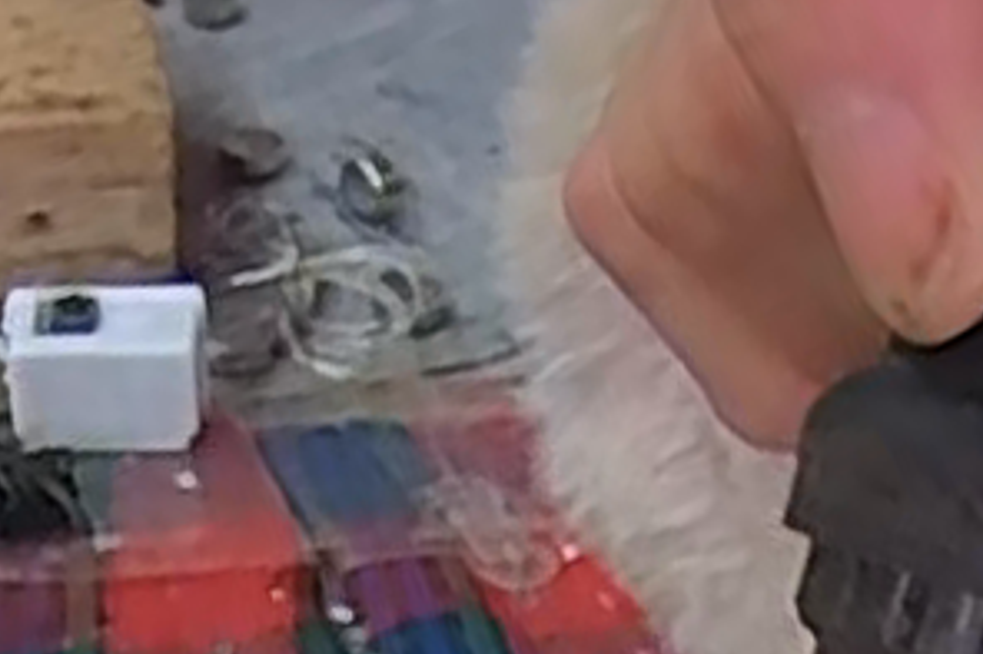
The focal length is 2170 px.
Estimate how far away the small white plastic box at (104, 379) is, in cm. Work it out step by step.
Edge pixels: (3, 367), (207, 367)
Real size ≈ 2.7 cm
Size in the image = 207 - 3 = 204 px
Distance = focal length · real size / size in the image = 2170 · 2.7 / 204 = 28.7 cm
